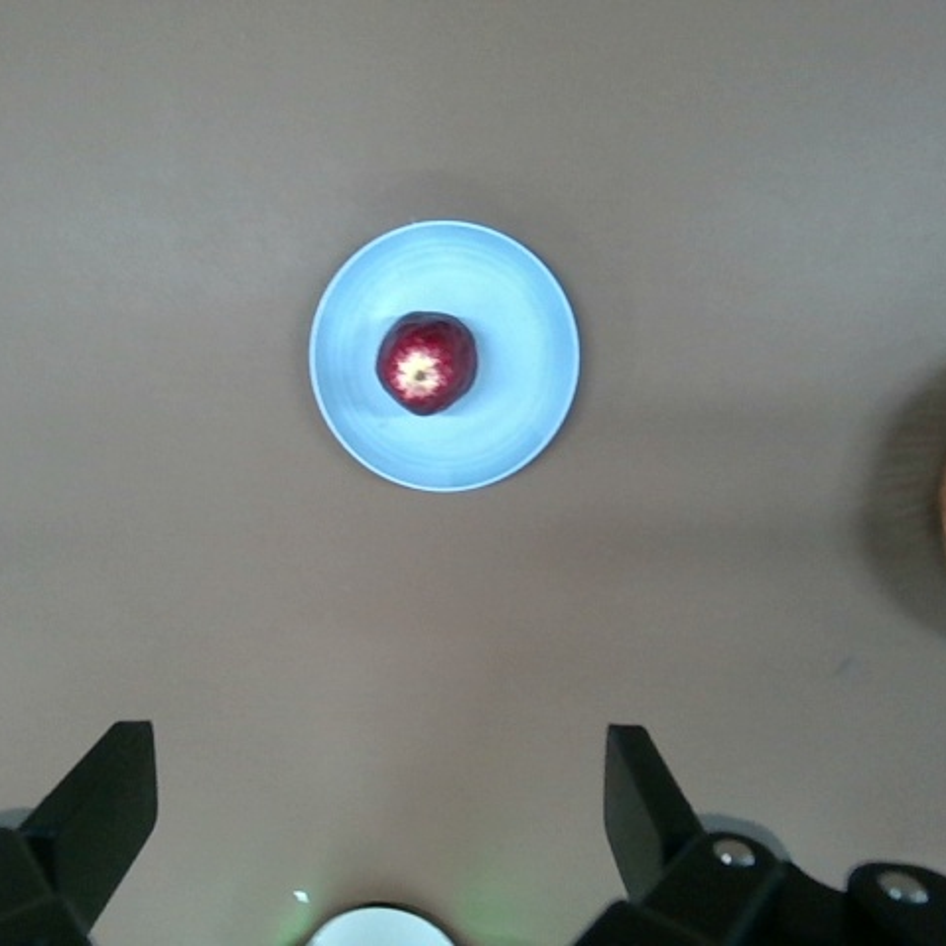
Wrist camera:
Operator: How far back from the lens is the blue plate near x=464, y=270? Tell me briefly.
Robot: The depth is 57.1 centimeters.
Operator: How about the blue plate near x=464, y=270, does it exceed 9 centimeters across?
Robot: Yes.
Operator: What does the dark red apple near x=428, y=359 measure across? Tell me briefly.
Robot: roughly 6.8 centimeters
Operator: Next, the distance between the dark red apple near x=428, y=359 and the blue plate near x=464, y=270. Tell me briefly.
Robot: Estimated: 10.0 centimeters.
